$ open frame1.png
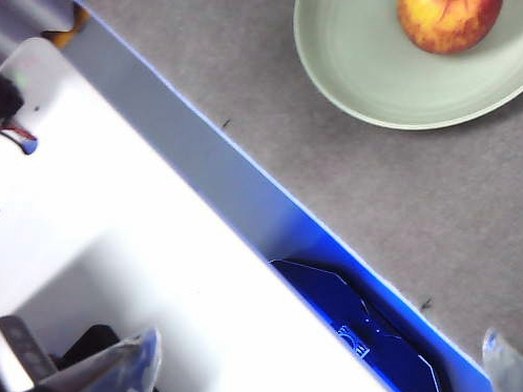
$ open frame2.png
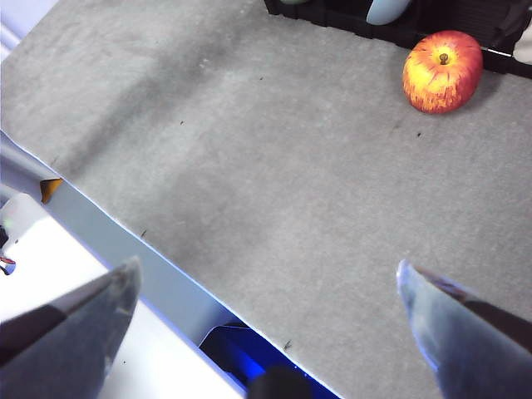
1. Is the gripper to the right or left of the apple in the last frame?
left
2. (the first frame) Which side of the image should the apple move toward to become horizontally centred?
left
